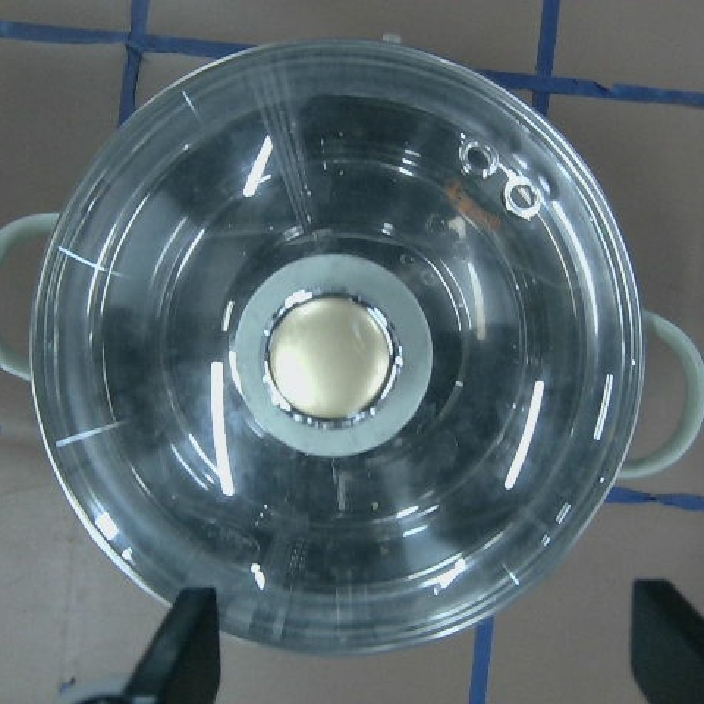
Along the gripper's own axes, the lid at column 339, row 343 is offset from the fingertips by 21 mm left, 54 mm up and 59 mm forward.
